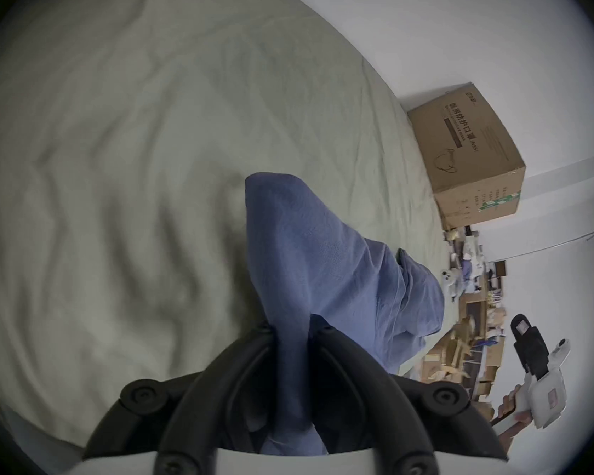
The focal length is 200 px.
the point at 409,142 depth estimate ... 0.670 m.
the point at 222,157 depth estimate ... 0.152 m.
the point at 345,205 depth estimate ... 0.253 m.
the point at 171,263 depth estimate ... 0.116 m.
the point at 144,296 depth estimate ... 0.101 m.
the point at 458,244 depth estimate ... 1.040 m.
